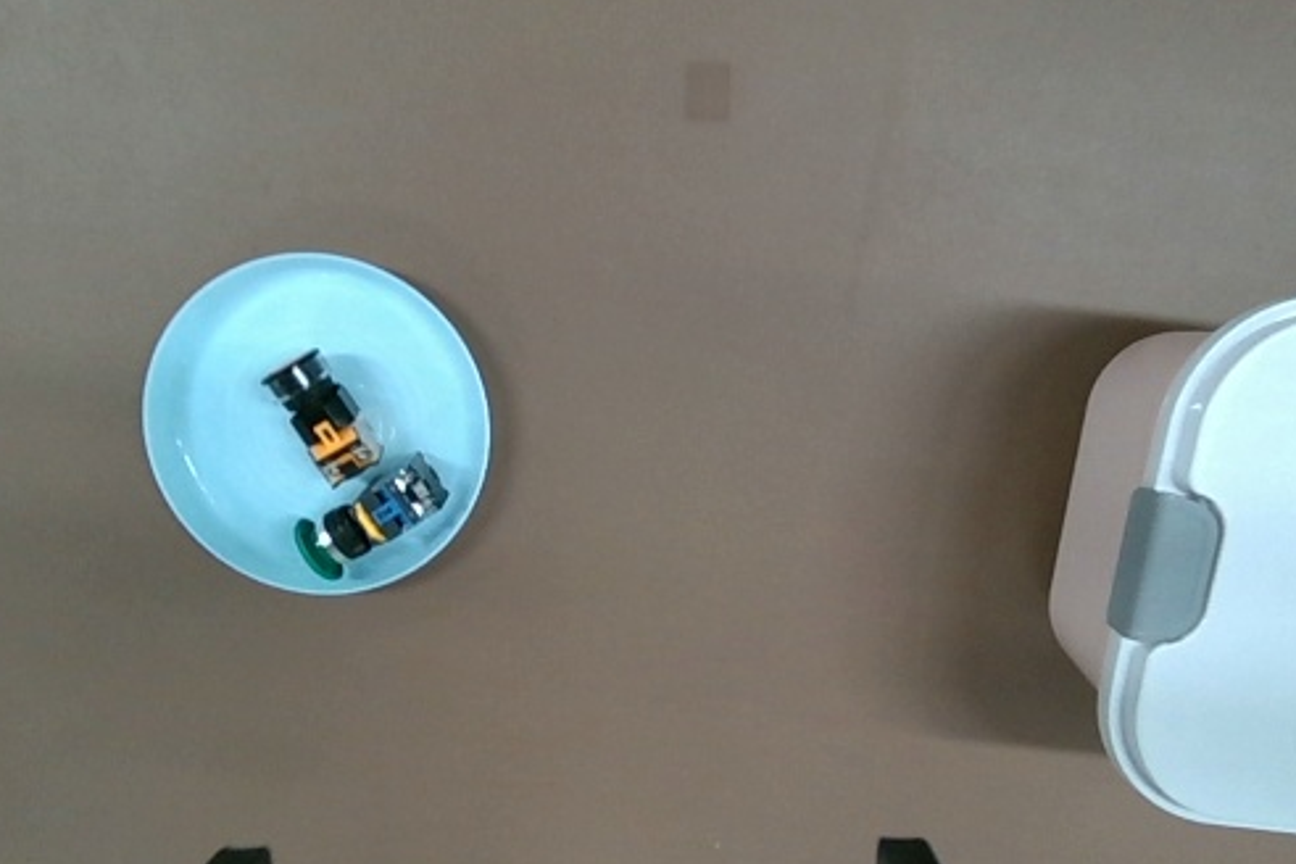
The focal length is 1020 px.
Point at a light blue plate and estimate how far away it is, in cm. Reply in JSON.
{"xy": [235, 475], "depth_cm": 56.7}
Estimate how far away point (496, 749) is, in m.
0.60
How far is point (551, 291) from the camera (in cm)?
55.1
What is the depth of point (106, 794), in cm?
60.7
